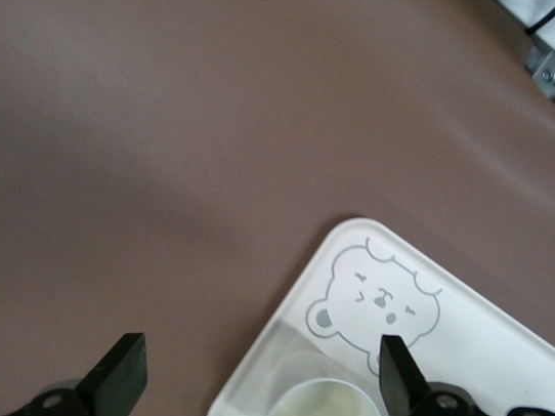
What distance is the spot at pixel (120, 158) from the camera at?
Answer:
About 31.2 centimetres.
What distance is there between the bear-face drawing seen at (375, 304) and the tray seen at (531, 356)?
Answer:
About 14.7 centimetres.
Quick one: depth of the bear-face drawing seen at (375, 304)?
Answer:
About 32.2 centimetres.
Depth of the spot at pixel (376, 293) from the viewer?
Answer:
About 32.2 centimetres.
What's the depth of the tray seen at (531, 356) in this frame?
Answer:
About 33.2 centimetres.
Is the gap between the camera and the spot at pixel (463, 55) smaller than 67 centimetres?
Answer:
Yes.
I'd like the distance from the camera to the spot at pixel (103, 209).
Answer:
About 31.0 centimetres.
